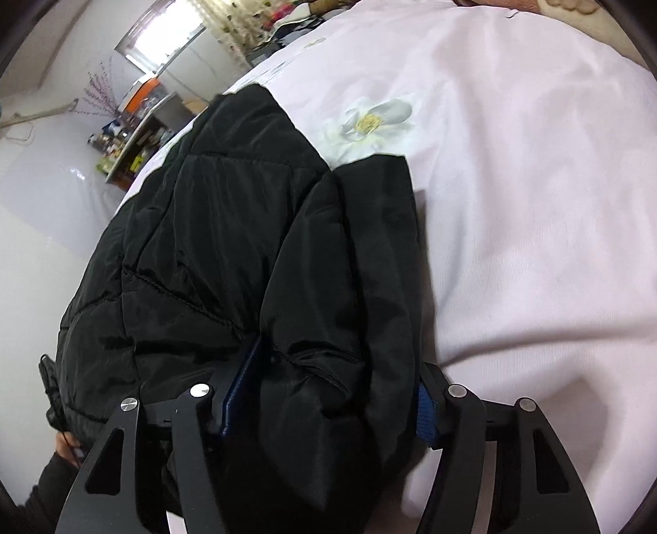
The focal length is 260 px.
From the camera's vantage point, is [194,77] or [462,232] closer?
[462,232]

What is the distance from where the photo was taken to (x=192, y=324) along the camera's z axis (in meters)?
0.112

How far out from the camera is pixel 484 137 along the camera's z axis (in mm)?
122

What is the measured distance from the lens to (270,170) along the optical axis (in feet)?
0.386

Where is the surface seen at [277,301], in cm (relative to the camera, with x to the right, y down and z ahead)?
(-2.0, 1.3, 9.9)

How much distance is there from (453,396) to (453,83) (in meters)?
0.220

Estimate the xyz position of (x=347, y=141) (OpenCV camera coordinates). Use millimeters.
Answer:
(16, -105, 198)

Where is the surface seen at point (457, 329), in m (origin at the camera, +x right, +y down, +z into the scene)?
(0.053, 0.025, 0.094)

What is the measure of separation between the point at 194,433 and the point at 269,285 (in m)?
0.064

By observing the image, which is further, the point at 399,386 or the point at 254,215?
the point at 254,215

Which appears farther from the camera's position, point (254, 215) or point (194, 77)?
point (194, 77)

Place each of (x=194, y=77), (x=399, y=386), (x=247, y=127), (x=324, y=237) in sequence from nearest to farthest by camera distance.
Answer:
(x=399, y=386), (x=324, y=237), (x=247, y=127), (x=194, y=77)

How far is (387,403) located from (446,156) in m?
0.134

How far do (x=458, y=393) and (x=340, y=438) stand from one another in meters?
0.042

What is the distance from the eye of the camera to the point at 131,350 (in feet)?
0.361

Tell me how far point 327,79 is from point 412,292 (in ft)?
1.103

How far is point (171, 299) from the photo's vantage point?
117mm

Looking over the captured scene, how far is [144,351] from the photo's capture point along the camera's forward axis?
0.357 feet

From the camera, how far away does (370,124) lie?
19.2 centimetres

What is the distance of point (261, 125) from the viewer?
0.127 metres

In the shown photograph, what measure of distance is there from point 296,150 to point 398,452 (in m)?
0.143

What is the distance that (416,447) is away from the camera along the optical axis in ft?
0.268

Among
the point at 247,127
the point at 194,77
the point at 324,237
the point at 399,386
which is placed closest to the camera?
the point at 399,386
